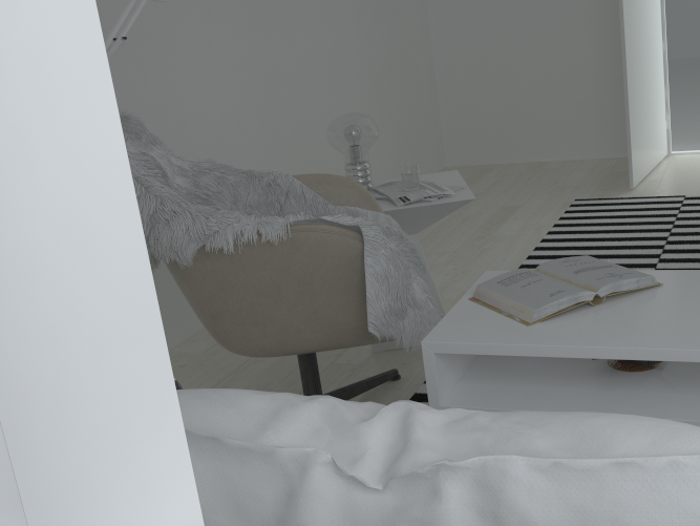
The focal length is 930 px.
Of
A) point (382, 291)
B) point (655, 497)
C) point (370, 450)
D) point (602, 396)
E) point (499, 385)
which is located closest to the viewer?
point (655, 497)

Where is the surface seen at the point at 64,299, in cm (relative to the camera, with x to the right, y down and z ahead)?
(-9, 1, 30)

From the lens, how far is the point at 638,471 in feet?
1.89

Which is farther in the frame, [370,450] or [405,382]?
[405,382]

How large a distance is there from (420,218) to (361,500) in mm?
2392

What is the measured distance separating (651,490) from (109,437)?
0.37 meters

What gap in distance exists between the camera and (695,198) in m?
4.57

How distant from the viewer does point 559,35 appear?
5.73 m

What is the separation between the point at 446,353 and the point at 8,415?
5.14ft

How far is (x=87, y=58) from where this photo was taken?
31cm

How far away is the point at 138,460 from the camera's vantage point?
336 millimetres

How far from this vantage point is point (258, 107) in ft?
13.6

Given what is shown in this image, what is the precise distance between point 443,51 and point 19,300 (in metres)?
6.00

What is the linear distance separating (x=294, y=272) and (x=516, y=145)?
13.3 feet

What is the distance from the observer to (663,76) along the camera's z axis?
550 cm

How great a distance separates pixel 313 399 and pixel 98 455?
465 millimetres

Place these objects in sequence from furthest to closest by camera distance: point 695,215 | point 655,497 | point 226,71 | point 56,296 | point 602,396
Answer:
point 695,215
point 226,71
point 602,396
point 655,497
point 56,296

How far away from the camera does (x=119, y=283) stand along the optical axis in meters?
0.33

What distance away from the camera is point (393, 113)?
550 cm

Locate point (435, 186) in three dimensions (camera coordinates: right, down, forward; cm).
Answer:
(29, -26, 312)

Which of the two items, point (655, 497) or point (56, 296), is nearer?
point (56, 296)

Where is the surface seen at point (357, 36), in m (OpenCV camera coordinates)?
(0.04, -1.23, 5.06)

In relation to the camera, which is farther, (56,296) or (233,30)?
(233,30)
